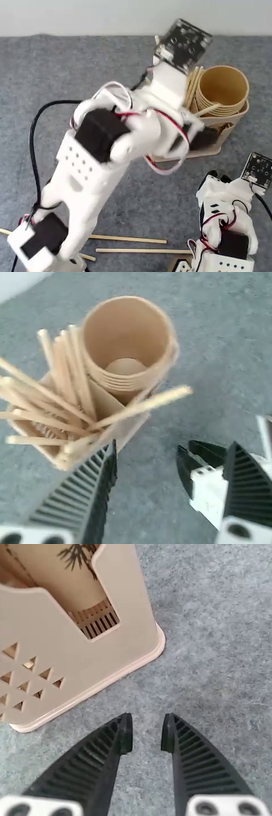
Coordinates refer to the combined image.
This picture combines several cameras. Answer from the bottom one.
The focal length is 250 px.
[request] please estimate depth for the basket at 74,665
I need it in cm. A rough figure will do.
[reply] 17 cm
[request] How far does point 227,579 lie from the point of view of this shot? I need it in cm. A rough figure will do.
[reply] 21 cm
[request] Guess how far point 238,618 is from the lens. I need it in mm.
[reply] 198 mm
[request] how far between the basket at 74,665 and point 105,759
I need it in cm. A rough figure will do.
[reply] 9 cm
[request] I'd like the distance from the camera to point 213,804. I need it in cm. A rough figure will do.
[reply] 7 cm
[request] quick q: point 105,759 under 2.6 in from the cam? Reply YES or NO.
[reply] NO
